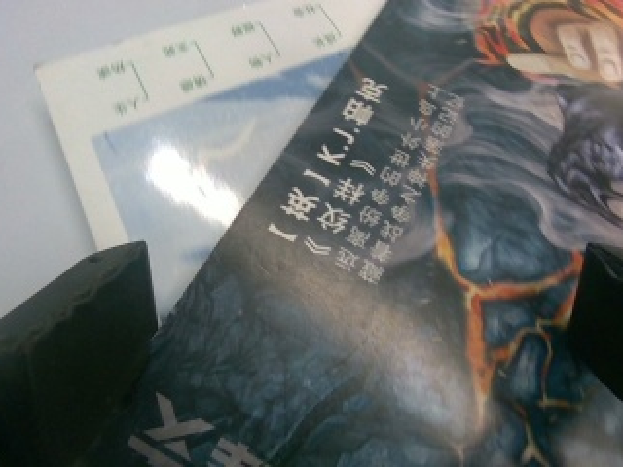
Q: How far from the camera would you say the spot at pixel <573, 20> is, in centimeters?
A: Around 13.2 cm.
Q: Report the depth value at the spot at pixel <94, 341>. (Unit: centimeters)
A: Around 6.6 cm.
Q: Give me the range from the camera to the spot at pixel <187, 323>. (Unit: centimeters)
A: Around 8.4 cm.
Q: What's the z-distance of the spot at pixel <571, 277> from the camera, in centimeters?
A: Around 9.1 cm.
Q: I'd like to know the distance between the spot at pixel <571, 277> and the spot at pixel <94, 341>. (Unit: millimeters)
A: Around 94 mm.
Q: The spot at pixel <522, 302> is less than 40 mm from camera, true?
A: No.
